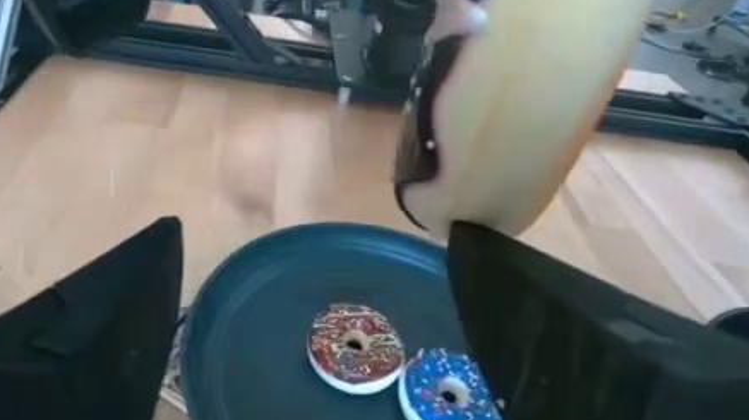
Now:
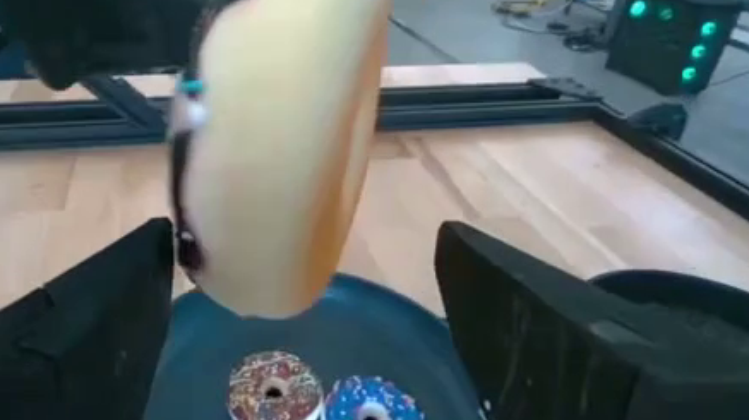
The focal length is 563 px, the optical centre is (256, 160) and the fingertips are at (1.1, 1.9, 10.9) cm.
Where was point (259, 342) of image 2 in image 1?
[348, 293]
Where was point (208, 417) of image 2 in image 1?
[286, 351]
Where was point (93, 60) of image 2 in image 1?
out of view
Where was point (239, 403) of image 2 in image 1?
[320, 346]
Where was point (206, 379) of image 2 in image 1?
[292, 314]
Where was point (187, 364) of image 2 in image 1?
[276, 295]
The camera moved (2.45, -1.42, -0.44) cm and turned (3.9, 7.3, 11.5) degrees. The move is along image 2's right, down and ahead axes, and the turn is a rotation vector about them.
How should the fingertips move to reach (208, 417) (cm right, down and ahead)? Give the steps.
Same point in image 1: (286, 351)
Lens distortion: small
Without the rotation = (286, 351) rotated by (-3.9, -7.3, -11.5) degrees = (257, 391)
Shift in x = 257 - 208 = 49 px
Pixels from centre = 257 - 256 = 1 px
Depth = (focal length * move right - pixels from centre * move ahead) / shift = (563 * 2.45 - 1 * (-0.44)) / 49 = (1379.35 - (-0.44)) / 49 = 1379.79 / 49 = 28.2 cm
Right of the camera = (x - centre x) * depth / focal length = (208 - 256) * 28.2 / 563 = -2.4 cm
Down from the camera = (y - centre y) * depth / focal length = (417 - 160) * 28.2 / 563 = 12.9 cm
Offset = (right, down, depth) - fingertips = (-2.4, 12.9, 28.2) - (1.1, 1.9, 10.9) = (-3.5, 11.0, 17.3) cm
Would the fingertips close on that exact spot? no
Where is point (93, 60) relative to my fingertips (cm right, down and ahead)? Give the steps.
Same point in image 1: out of view, so can't triangulate
Depth by eye: about 17.1 cm
Right of the camera = (x - centre x) * depth / focal length = (93 - 256) * 17.1 / 563 = -5.0 cm
Down from the camera = (y - centre y) * depth / focal length = (60 - 160) * 17.1 / 563 = -3.0 cm
Offset = (right, down, depth) - fingertips = (-5.0, -3.0, 17.1) - (1.1, 1.9, 10.9) = (-6.1, -4.9, 6.2) cm
Would the fingertips close on that exact spot? no
